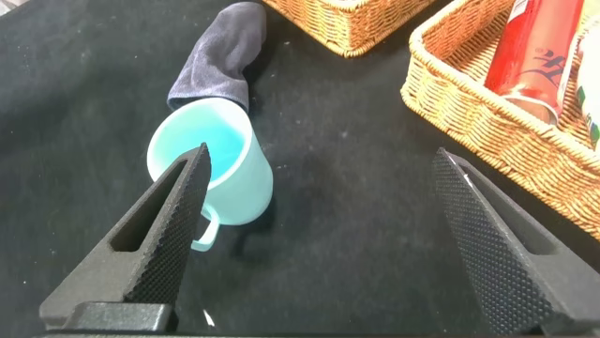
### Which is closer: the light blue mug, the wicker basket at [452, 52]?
The light blue mug.

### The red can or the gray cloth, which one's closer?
The red can.

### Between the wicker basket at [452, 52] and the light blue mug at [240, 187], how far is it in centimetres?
Approximately 26.6 centimeters.

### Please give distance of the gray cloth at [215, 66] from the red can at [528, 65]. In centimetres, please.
Approximately 29.1 centimeters.

